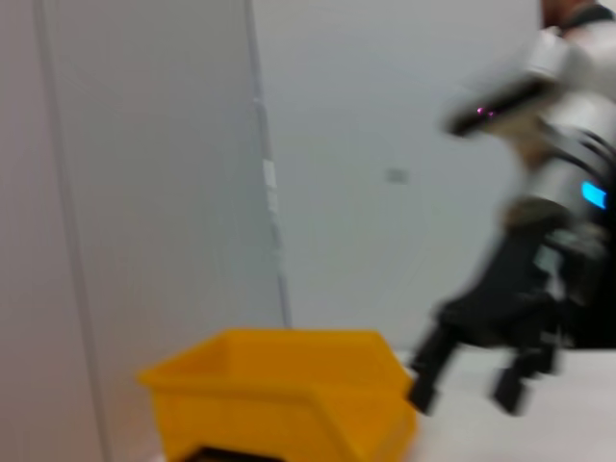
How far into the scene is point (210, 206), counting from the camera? 77.5 cm
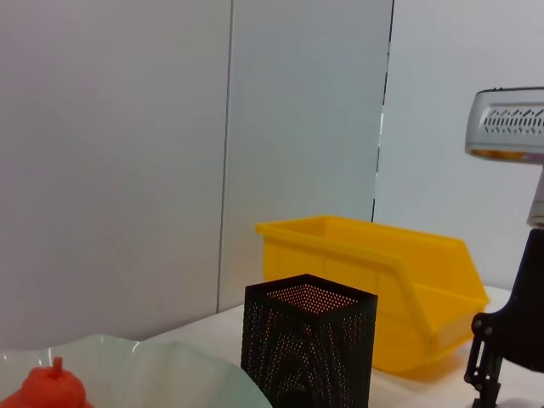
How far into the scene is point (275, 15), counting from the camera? 66.9 cm
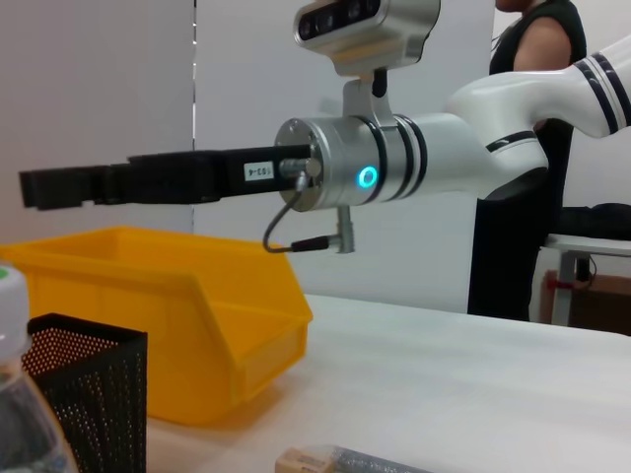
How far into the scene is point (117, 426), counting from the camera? 30.7 cm
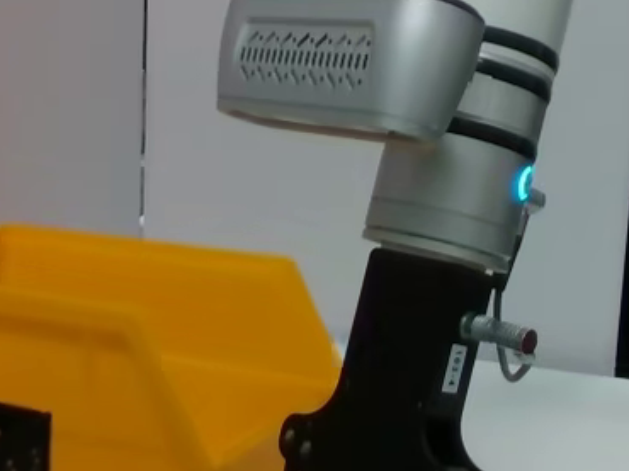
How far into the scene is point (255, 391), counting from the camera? 54.1 cm
